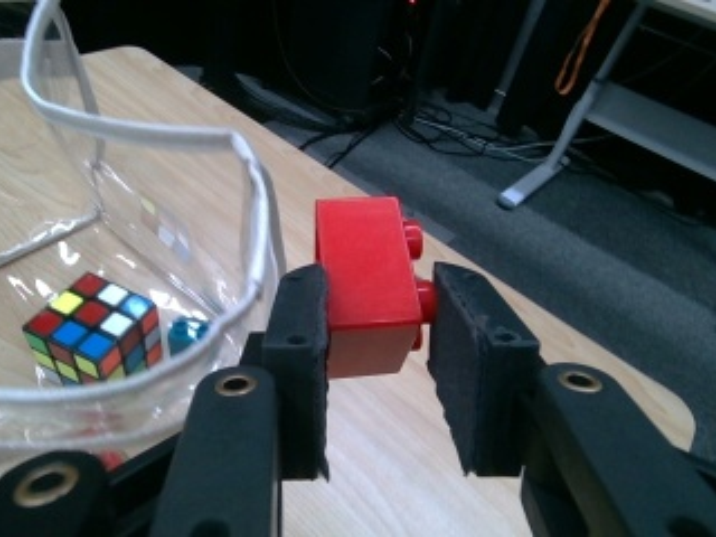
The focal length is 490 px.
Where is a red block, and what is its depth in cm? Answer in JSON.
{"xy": [381, 300], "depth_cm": 10.1}
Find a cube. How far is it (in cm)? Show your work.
Position in the image: (90, 334)
Edge pixels: (36, 357), (152, 305)
Size in pixels = √((152 - 36)² + (357 - 305)²) = 127 px
True size ≈ 7.8 cm
Depth = focal length · true size / size in pixels = 490 · 7.8 / 127 = 30.1 cm
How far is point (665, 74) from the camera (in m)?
1.640
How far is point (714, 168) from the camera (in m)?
1.581
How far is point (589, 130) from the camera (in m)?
1.916
